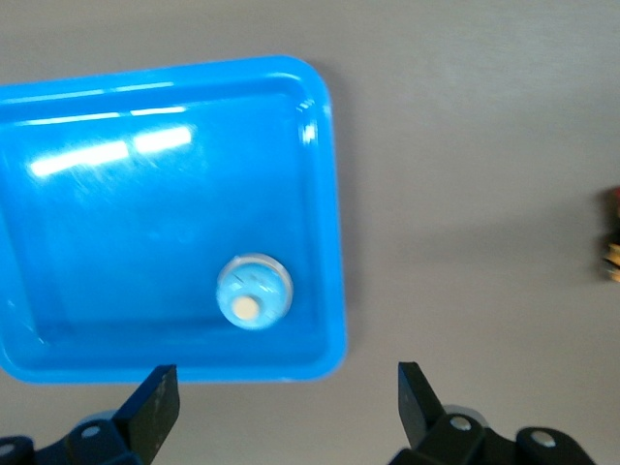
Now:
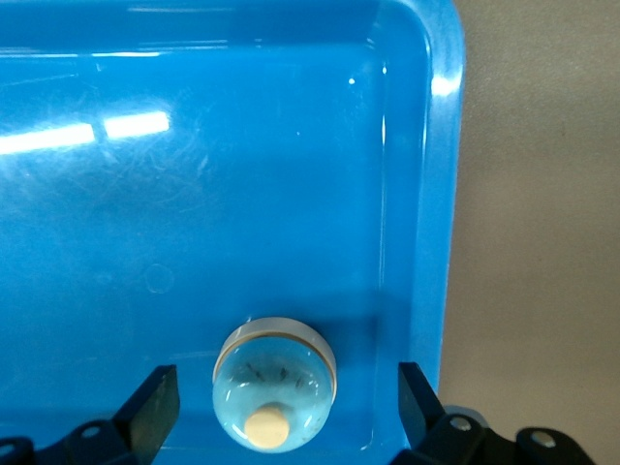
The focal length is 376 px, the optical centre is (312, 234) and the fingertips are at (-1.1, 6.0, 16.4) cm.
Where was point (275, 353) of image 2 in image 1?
[250, 269]
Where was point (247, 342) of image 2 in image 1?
[235, 266]
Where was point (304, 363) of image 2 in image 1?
[266, 274]
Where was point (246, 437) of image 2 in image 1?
[234, 313]
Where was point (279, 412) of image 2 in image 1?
[253, 299]
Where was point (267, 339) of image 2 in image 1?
[246, 264]
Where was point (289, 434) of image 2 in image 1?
[260, 313]
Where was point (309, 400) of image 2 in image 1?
[270, 294]
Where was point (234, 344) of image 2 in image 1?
[229, 268]
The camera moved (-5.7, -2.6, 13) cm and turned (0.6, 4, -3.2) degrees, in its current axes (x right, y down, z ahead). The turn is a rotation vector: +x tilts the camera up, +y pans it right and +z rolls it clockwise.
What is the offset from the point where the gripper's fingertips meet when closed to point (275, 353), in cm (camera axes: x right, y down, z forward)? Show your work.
Match in image 1: (250, 269)
Lens distortion: small
Corrected for the turn = (250, 269) rotated by (-0.6, -4, 3.2) degrees = (221, 269)
Parallax in y = 269 − 353 = -84 px
Pixels from centre = 269 − 234 = 35 px
Depth = (focal length × move down − pixels from centre × move ahead) / parallax = (376 × (-2.6) − 35 × 13) / (-84) = (-977.6 − 455) / (-84) = -1432.6 / (-84) = 17.1 cm
Right of the camera = (x − centre x) × depth / focal length = (275 − 312) × 17.1 / 376 = -1.7 cm
Down from the camera = (y − centre y) × depth / focal length = (353 − 234) × 17.1 / 376 = 5.4 cm
From the fingertips = (right, down, depth) − fingertips = (-1.7, 5.4, 17.1) − (-1.1, 6.0, 16.4) = (-0.6, -0.6, 0.7) cm
Would the fingertips close on that exact spot? maybe
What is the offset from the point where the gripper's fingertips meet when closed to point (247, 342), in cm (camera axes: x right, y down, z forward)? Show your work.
Match in image 1: (235, 266)
Lens distortion: small
Corrected for the turn = (235, 266) rotated by (-0.6, -4, 3.2) degrees = (205, 265)
Parallax in y = 265 − 342 = -77 px
Pixels from centre = 265 − 234 = 31 px
Depth = (focal length × move down − pixels from centre × move ahead) / parallax = (376 × (-2.6) − 31 × 13) / (-77) = (-977.6 − 403) / (-77) = -1380.6 / (-77) = 17.9 cm
Right of the camera = (x − centre x) × depth / focal length = (247 − 312) × 17.9 / 376 = -3.1 cm
Down from the camera = (y − centre y) × depth / focal length = (342 − 234) × 17.9 / 376 = 5.1 cm
From the fingertips = (right, down, depth) − fingertips = (-3.1, 5.1, 17.9) − (-1.1, 6.0, 16.4) = (-2.0, -0.9, 1.5) cm
Would the fingertips close on that exact spot? no
